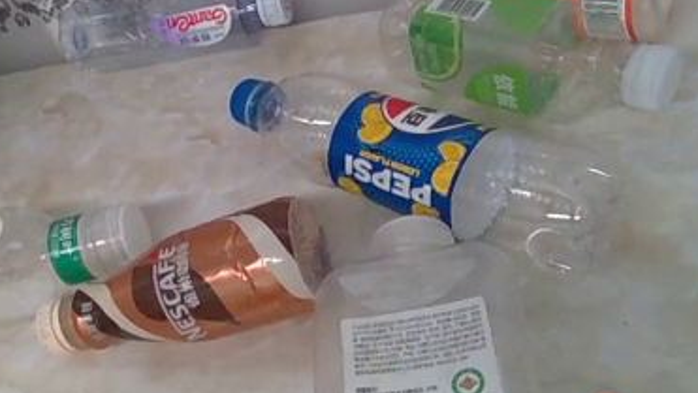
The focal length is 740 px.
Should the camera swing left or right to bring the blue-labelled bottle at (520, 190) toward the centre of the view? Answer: right
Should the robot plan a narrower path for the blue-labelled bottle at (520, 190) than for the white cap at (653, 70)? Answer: no
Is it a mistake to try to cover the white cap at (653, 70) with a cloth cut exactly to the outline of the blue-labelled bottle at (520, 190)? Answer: no
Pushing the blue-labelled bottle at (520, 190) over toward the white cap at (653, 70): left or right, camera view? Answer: right
